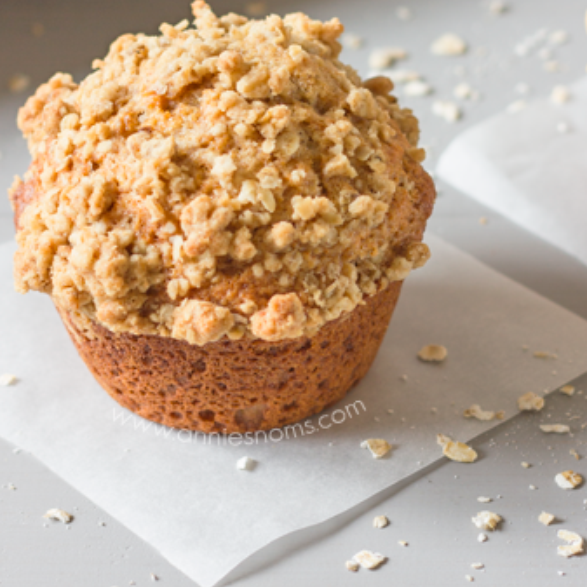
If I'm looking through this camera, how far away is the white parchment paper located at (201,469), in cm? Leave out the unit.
41.4
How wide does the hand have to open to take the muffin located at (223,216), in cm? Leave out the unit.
7.6
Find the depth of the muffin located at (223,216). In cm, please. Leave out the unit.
39.3
